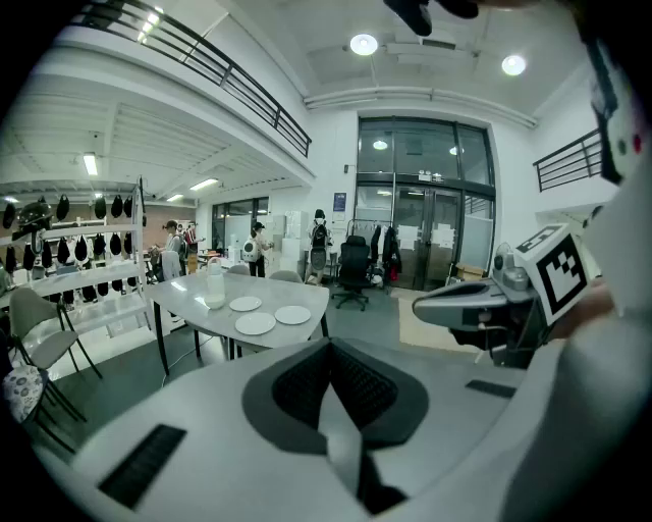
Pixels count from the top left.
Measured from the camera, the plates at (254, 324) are 0.53 m away.
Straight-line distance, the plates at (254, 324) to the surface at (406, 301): 2.76 m.
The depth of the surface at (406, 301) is 2.60 m.
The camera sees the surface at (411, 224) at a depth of 3.14 m.
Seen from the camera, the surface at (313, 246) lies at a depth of 2.89 m.
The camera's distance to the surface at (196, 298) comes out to 0.67 m.
